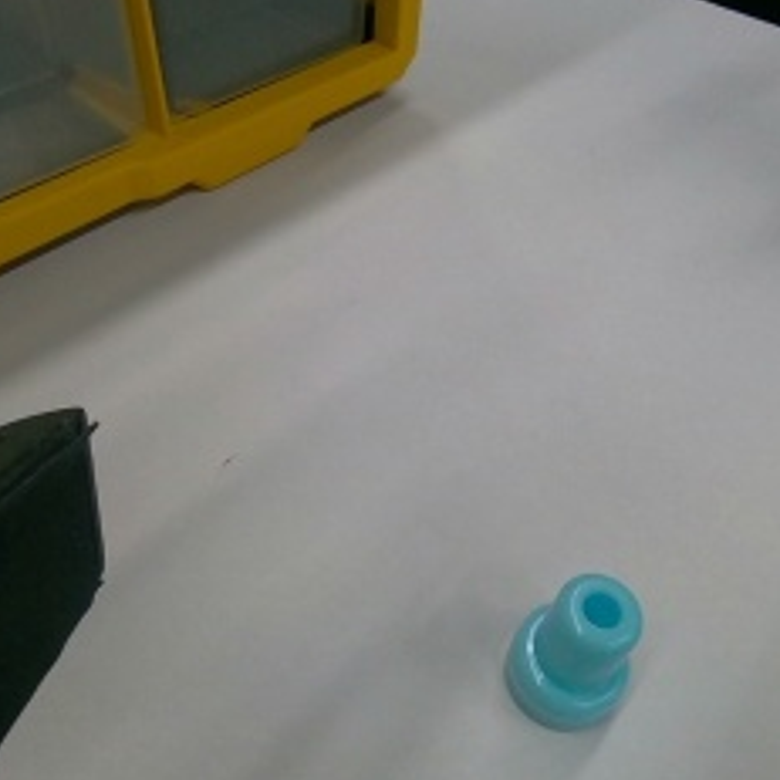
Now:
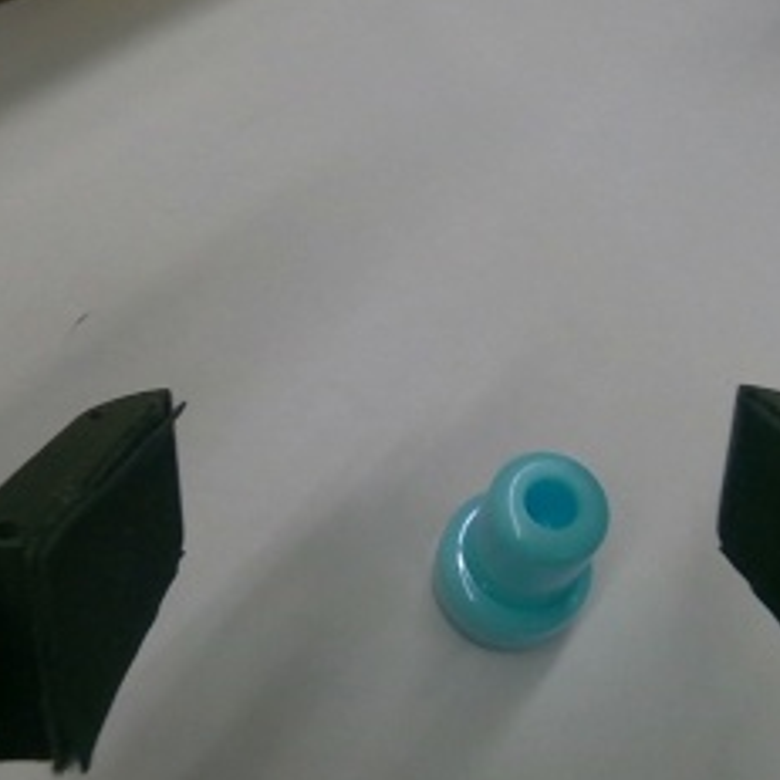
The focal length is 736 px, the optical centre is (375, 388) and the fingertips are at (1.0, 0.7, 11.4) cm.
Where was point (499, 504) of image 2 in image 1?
[563, 609]
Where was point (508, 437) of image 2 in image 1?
[561, 561]
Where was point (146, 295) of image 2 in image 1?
[277, 445]
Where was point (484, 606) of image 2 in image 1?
[548, 690]
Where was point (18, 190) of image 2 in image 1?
[171, 360]
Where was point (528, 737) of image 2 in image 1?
out of view
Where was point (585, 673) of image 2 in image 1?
[626, 750]
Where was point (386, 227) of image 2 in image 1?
[461, 391]
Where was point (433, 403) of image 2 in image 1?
[503, 532]
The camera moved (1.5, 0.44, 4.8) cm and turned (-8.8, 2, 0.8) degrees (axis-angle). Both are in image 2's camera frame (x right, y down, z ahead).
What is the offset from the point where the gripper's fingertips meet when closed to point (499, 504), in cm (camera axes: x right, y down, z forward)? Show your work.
Same point in image 1: (563, 609)
Lens distortion: small
Without the rotation = (563, 609) rotated by (8.8, -2, -0.8) degrees = (532, 487)
Parallax in x = 532 - 499 = 33 px
Pixels from centre = 532 - 375 = 157 px
Depth = (focal length * move right - pixels from centre * move ahead) / parallax = (736 * 1.5 - 157 * 4.8) / 33 = (1104 - 753.6) / 33 = 350.4 / 33 = 10.6 cm
Right of the camera = (x - centre x) * depth / focal length = (499 - 375) * 10.6 / 736 = 1.8 cm
Down from the camera = (y - centre y) * depth / focal length = (504 - 388) * 10.6 / 736 = 1.7 cm
Offset = (right, down, depth) - fingertips = (1.8, 1.7, 10.6) - (1.0, 0.7, 11.4) = (0.8, 1.0, -0.8) cm
Between the fingers? yes
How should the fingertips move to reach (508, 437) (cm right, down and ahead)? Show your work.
Same point in image 1: (561, 561)
Lens distortion: small
Without the rotation = (561, 561) rotated by (8.8, -2, -0.8) degrees = (531, 442)
Parallax in x = 531 - 508 = 23 px
Pixels from centre = 531 - 375 = 156 px
Depth = (focal length * move right - pixels from centre * move ahead) / parallax = (736 * 1.5 - 156 * 4.8) / 23 = (1104 - 748.8) / 23 = 355.2 / 23 = 15.4 cm
Right of the camera = (x - centre x) * depth / focal length = (508 - 375) * 15.4 / 736 = 2.8 cm
Down from the camera = (y - centre y) * depth / focal length = (437 - 388) * 15.4 / 736 = 1.0 cm
Offset = (right, down, depth) - fingertips = (2.8, 1.0, 15.4) - (1.0, 0.7, 11.4) = (1.8, 0.3, 4.0) cm
Between the fingers? no
